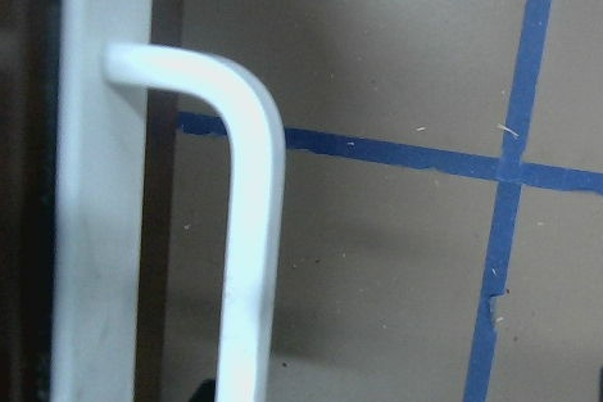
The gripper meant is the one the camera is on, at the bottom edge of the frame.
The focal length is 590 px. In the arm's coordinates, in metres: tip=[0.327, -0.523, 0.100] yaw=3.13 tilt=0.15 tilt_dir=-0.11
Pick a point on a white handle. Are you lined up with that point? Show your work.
White handle: pixel (108, 64)
Spot straight below the gripper: (431, 278)
Offset right in the picture ≈ -0.063 m
Offset up in the picture ≈ 0.084 m
Picture right, in the arm's axes = (cos(yaw), sin(yaw)) = (cos(3.13), sin(3.13)) = (-1.000, 0.012)
Picture up, in the arm's axes = (-sin(yaw), cos(yaw)) = (-0.012, -1.000)
Move = offset right * picture right + offset up * picture up = -0.063 * (-1.000, 0.012) + 0.084 * (-0.012, -1.000) = (0.062, -0.085) m
Goal = tip + move = (0.327, -0.523) + (0.062, -0.085) = (0.389, -0.608) m
Length of the move = sqrt(0.062^2 + (-0.085)^2) = 0.105 m
Lined up (within 0.02 m)? 0.105 >= 0.02, so no
